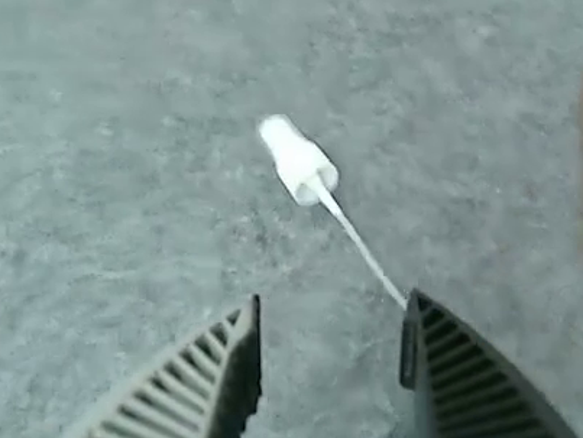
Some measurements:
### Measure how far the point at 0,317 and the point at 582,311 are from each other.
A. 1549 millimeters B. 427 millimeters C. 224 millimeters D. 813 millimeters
C. 224 millimeters

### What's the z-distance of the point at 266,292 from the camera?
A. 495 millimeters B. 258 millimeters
B. 258 millimeters

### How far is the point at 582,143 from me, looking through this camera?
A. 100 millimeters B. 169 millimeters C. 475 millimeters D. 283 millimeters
D. 283 millimeters

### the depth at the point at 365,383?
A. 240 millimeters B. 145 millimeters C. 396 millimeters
A. 240 millimeters

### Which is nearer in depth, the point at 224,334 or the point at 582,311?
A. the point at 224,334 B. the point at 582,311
A. the point at 224,334

